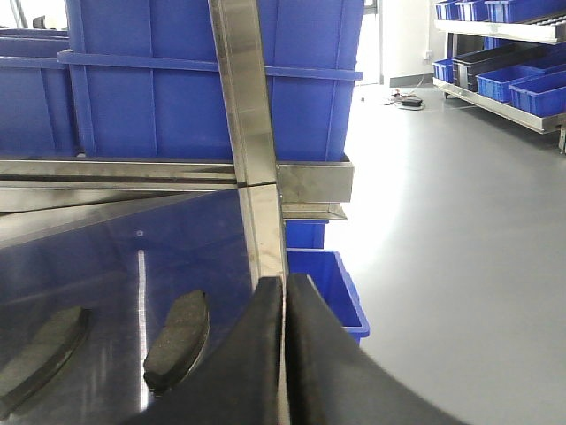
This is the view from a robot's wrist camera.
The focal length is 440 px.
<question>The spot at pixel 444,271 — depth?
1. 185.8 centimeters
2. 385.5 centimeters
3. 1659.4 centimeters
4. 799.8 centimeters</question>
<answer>1. 185.8 centimeters</answer>
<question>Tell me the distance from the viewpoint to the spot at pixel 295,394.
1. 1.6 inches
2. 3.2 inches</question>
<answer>2. 3.2 inches</answer>
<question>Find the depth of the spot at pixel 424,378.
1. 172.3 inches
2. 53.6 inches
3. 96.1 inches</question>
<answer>2. 53.6 inches</answer>
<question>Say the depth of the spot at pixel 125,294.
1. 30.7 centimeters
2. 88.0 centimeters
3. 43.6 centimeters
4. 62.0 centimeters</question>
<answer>3. 43.6 centimeters</answer>
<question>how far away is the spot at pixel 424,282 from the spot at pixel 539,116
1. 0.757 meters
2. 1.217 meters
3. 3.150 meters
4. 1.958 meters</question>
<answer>4. 1.958 meters</answer>
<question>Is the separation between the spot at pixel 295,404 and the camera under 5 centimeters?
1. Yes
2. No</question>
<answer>2. No</answer>
